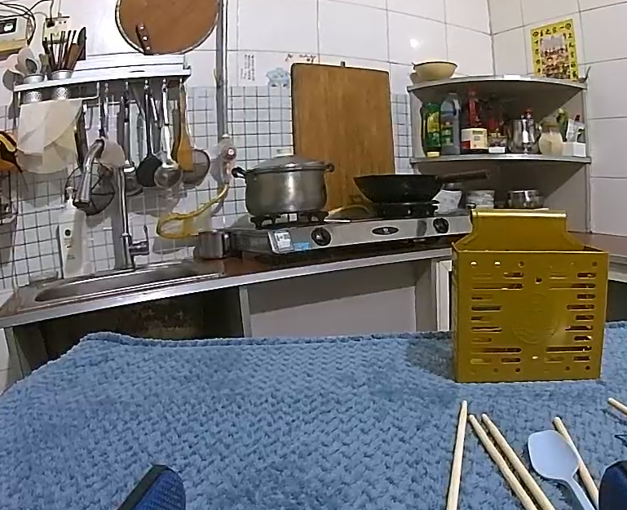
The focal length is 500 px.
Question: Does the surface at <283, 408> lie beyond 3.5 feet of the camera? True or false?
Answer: False

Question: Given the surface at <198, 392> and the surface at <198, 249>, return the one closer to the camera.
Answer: It looks like the surface at <198, 392> is nearer.

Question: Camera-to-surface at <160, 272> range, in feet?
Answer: 4.6 feet.

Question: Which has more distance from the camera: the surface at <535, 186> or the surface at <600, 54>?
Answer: That's the surface at <535, 186>.

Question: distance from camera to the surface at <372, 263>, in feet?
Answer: The camera is 4.4 feet from the surface at <372, 263>.

